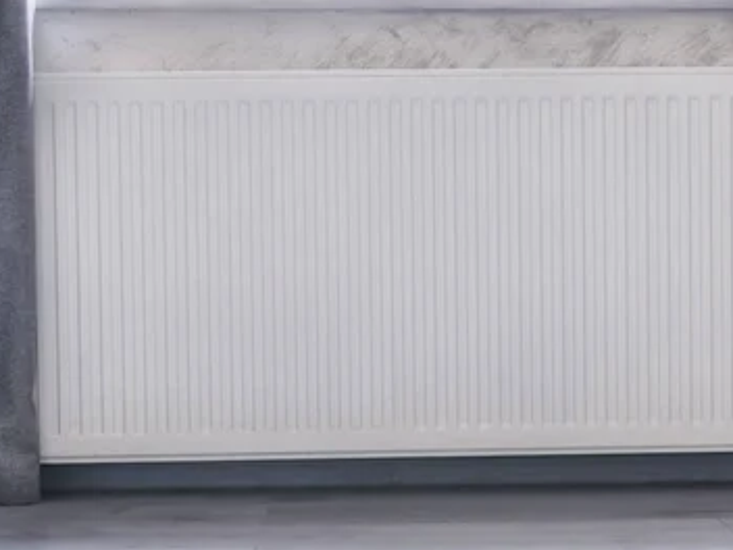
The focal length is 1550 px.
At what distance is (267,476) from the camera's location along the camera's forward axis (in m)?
2.49

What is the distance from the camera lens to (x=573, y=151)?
93.3 inches

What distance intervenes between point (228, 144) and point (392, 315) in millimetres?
361

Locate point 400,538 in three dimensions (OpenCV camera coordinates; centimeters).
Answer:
(5, 36, 210)

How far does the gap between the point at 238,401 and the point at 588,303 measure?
56 centimetres

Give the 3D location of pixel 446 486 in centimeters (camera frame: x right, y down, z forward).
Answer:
(13, 34, 248)

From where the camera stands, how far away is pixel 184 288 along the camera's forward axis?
7.74 ft

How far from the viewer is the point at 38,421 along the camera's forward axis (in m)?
2.36

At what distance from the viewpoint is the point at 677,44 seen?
2470 millimetres

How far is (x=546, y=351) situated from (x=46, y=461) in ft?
2.57

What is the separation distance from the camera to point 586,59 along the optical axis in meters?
2.46

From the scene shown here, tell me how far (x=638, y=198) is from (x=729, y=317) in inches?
9.2

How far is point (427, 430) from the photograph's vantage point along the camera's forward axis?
2.39 m

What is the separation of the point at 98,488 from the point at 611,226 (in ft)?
2.98

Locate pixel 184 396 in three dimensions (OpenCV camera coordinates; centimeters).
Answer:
(-28, 19, 237)

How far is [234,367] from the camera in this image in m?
2.37

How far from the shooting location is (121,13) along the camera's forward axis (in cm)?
244

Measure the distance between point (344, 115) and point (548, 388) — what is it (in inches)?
20.7
